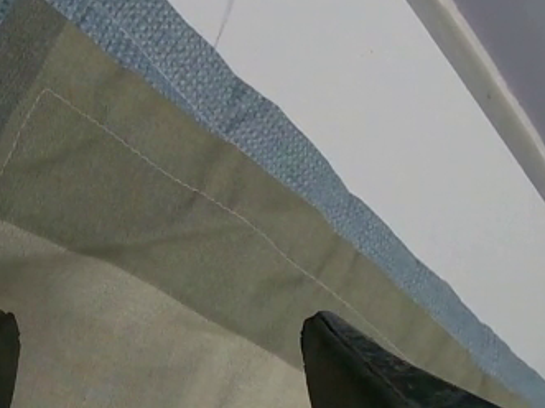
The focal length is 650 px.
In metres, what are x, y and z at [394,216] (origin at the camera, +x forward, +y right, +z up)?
(0.280, 0.050, -0.006)

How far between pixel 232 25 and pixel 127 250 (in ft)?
0.293

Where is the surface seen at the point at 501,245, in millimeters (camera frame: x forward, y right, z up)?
(347, 116, -22)

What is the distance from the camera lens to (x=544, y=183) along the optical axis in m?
0.396

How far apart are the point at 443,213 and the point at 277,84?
116 mm

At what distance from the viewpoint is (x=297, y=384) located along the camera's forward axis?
0.745 feet

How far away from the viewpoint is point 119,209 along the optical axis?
0.580 feet

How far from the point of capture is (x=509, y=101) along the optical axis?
37.0 centimetres

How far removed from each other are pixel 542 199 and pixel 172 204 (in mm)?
266

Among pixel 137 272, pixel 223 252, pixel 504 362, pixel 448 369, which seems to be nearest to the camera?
pixel 137 272

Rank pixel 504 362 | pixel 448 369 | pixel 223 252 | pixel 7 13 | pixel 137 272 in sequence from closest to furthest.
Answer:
1. pixel 7 13
2. pixel 137 272
3. pixel 223 252
4. pixel 448 369
5. pixel 504 362

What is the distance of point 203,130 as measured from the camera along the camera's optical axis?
19.8cm

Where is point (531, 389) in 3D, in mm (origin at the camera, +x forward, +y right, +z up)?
(355, 136, -99)

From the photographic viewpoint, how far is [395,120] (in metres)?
0.286

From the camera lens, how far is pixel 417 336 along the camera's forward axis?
0.276m

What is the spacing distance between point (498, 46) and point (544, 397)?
7.45 inches

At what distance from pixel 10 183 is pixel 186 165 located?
0.181 feet

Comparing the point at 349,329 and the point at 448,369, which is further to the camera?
the point at 448,369

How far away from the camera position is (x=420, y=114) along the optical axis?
0.300 metres

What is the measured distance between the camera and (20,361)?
15.5 cm

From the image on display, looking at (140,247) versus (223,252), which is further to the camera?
(223,252)

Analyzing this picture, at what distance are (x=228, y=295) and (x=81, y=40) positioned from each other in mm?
88

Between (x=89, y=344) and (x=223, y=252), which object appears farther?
(x=223, y=252)
